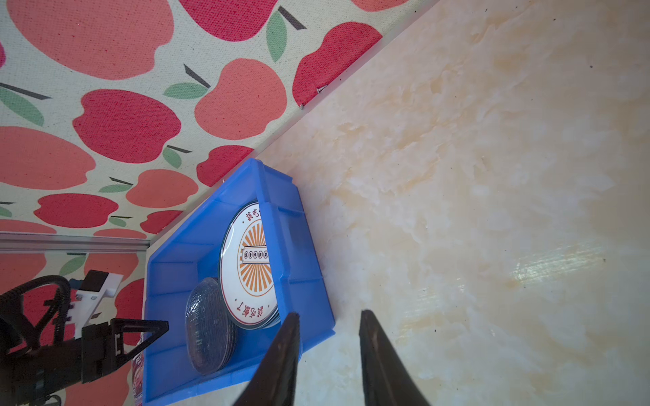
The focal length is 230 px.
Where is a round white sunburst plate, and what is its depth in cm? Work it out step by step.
Pixel: (244, 265)
Opposite edges: (235, 217), (255, 328)
Size in the image = sqrt((255 - 235)^2 + (328 - 217)^2) = 113 px
True size ≈ 17.5 cm
Depth = focal length * true size / size in the image = 230 * 17.5 / 113 = 35.6 cm
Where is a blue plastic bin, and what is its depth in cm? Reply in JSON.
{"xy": [186, 260], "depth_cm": 49.8}
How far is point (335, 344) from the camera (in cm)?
29.8
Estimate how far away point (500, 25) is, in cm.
25.5
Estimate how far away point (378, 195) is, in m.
0.30
